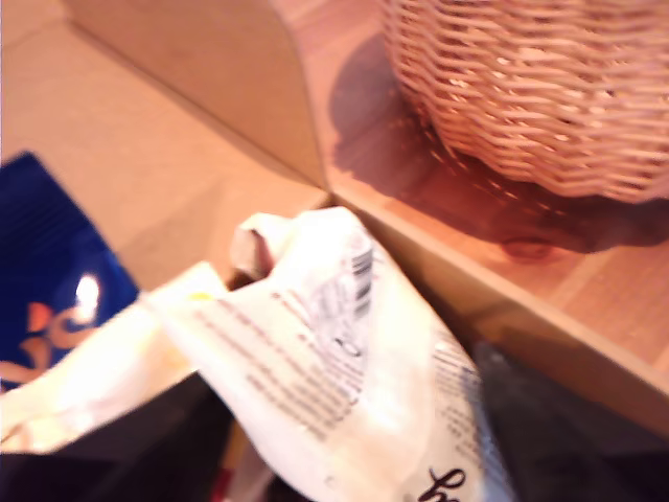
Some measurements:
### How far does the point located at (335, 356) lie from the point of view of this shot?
Roughly 0.117 metres

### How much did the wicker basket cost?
The photo can't show what the basket cost.

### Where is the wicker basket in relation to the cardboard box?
The wicker basket is next to the cardboard box, on the wooden surface.

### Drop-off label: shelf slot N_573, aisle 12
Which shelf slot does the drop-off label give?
The label gives shelf slot N_573.

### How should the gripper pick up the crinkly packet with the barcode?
Gently, without crushing it

